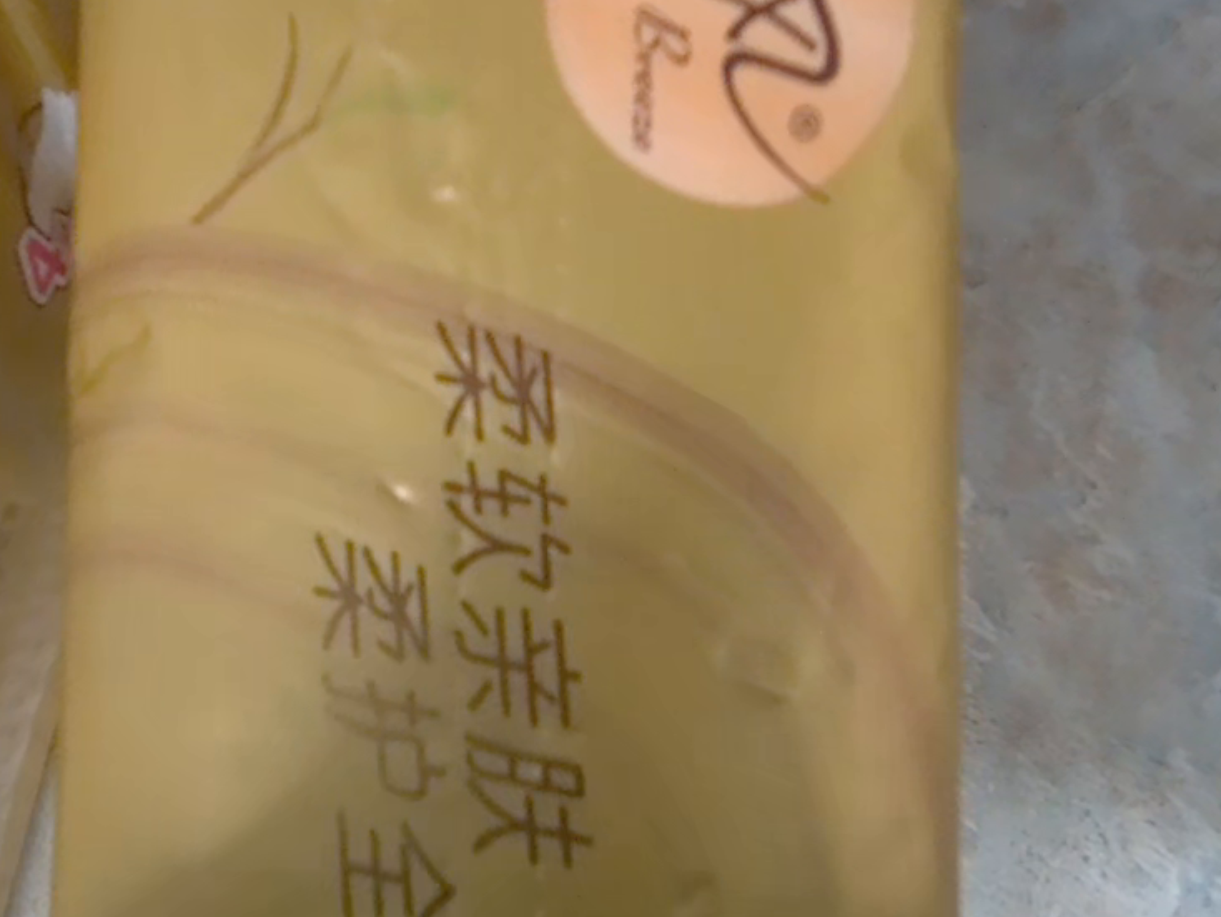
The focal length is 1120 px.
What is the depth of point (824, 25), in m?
0.10
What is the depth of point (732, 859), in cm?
9.4
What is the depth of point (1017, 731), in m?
0.16
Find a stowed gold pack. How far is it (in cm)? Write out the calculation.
Pixel: (501, 881)
Edges: (72, 551), (954, 553)
Size in the image = sqrt((954 - 72)**2 + (553 - 551)**2) = 882 px
Actual size ~ 7.7 cm
Distance = focal length * actual size / size in the image = 1120 * 7.7 / 882 = 9.8 cm
